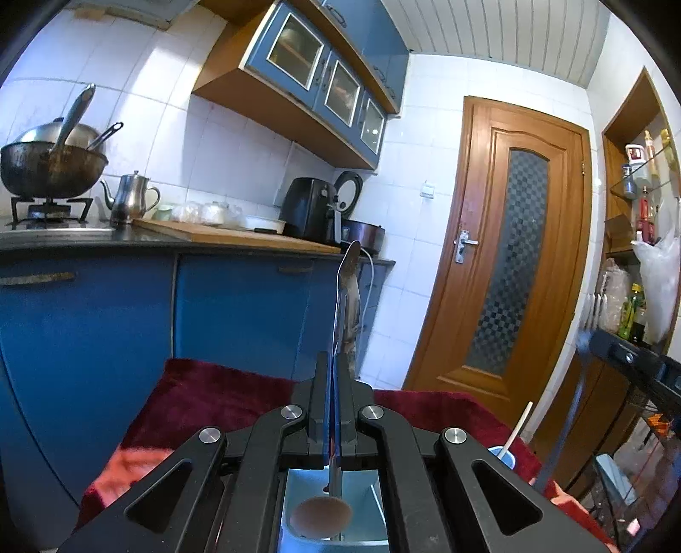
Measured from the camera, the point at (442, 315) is 136 centimetres away.
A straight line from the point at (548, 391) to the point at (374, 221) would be 147 centimetres long.
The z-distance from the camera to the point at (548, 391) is 104 centimetres.
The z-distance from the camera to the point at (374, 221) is 153 centimetres.
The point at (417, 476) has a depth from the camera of 5 centimetres.
